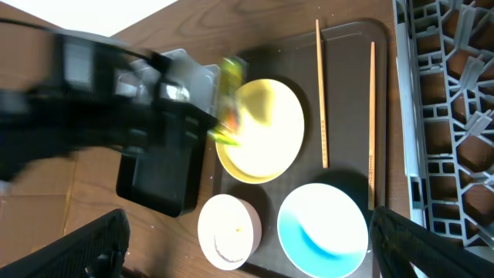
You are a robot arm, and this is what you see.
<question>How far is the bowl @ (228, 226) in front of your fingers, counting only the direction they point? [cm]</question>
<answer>27.7</answer>
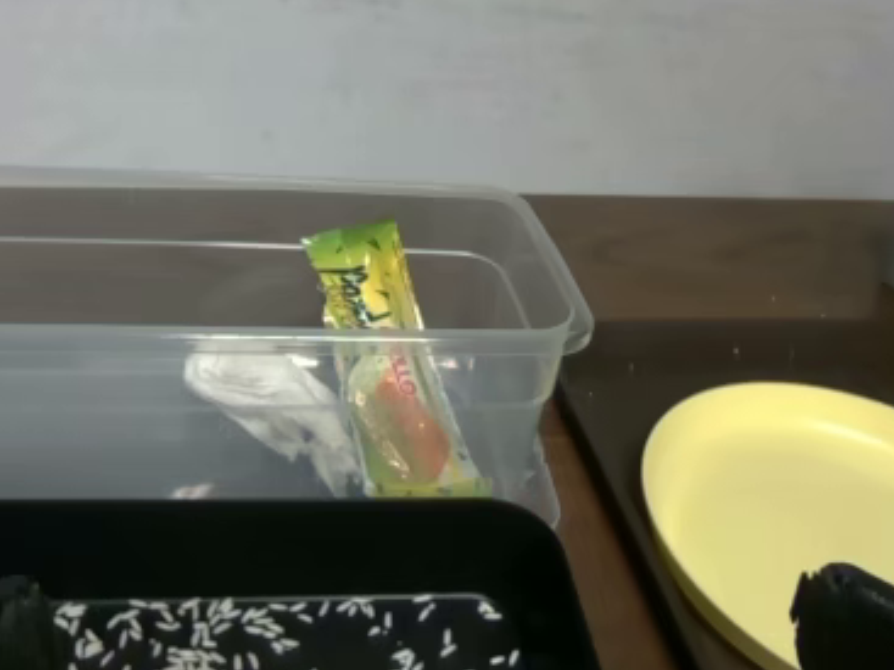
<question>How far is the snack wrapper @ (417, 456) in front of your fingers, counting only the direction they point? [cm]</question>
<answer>17.0</answer>
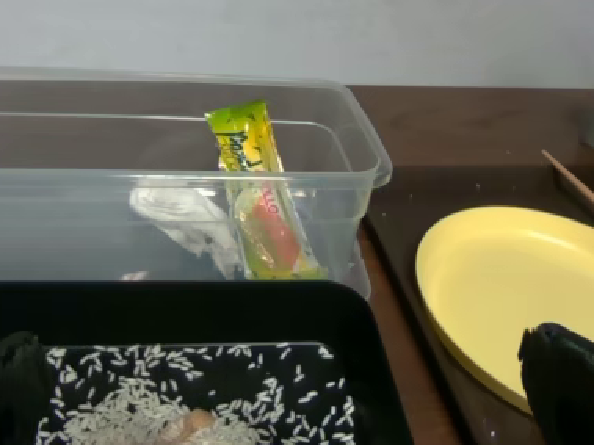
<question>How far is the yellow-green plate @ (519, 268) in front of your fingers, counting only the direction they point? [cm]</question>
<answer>22.6</answer>
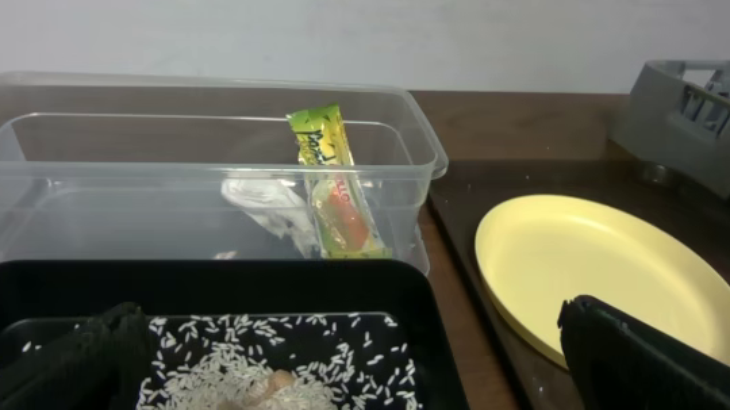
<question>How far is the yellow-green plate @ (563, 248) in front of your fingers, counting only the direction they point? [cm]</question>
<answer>22.8</answer>
